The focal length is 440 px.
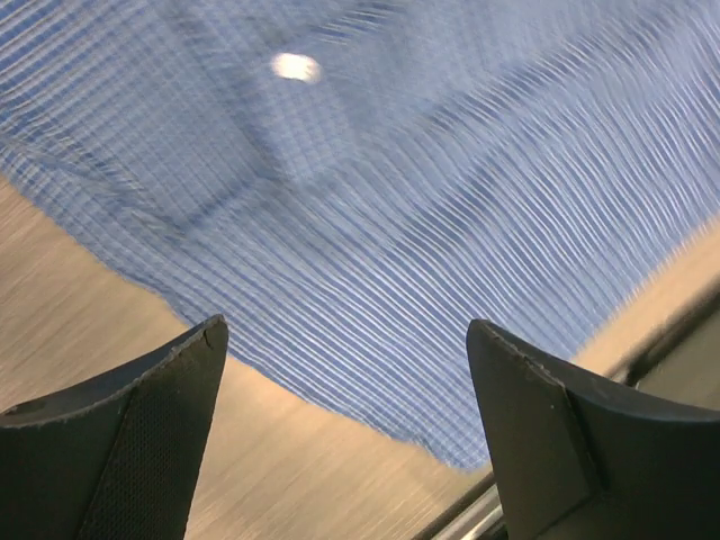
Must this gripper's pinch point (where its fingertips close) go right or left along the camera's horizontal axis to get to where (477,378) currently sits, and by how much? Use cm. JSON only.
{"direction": "right", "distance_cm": 4.0}

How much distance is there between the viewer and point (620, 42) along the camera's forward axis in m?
0.279

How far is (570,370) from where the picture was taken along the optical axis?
98 mm

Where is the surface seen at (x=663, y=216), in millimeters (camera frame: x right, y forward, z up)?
(230, 333, 43)

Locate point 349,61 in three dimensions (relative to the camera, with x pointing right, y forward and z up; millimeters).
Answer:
(-7, 245, 118)

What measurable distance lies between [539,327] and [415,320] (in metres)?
0.101

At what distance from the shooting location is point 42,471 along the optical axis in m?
0.060

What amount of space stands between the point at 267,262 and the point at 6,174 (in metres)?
0.146

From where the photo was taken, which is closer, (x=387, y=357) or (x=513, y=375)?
(x=513, y=375)

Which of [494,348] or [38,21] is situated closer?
[494,348]

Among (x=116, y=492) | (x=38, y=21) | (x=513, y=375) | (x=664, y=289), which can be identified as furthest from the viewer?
(x=664, y=289)

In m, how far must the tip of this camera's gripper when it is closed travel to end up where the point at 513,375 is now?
0.058

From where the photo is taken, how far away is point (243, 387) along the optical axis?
0.295 m

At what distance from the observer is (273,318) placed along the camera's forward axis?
0.284m

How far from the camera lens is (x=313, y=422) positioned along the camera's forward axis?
1.028ft

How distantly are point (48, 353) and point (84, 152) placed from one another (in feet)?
0.403

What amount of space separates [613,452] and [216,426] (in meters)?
0.279

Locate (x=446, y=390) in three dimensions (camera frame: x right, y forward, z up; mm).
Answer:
(64, 330, -89)

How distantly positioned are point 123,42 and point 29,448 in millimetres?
241

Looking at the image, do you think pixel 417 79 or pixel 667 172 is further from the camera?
pixel 667 172

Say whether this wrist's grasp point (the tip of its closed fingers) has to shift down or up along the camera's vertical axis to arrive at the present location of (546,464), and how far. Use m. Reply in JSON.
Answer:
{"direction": "down", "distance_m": 0.022}

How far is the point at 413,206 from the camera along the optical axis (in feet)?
0.900

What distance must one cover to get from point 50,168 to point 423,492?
0.339 metres

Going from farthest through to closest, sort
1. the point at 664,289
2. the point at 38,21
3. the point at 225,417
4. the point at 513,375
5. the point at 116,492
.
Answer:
the point at 664,289 → the point at 225,417 → the point at 38,21 → the point at 513,375 → the point at 116,492

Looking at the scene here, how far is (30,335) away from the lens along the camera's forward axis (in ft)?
0.848

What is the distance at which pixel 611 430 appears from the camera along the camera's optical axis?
0.069 meters

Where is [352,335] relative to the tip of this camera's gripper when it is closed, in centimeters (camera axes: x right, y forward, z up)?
(-0.2, 14.9, -2.4)
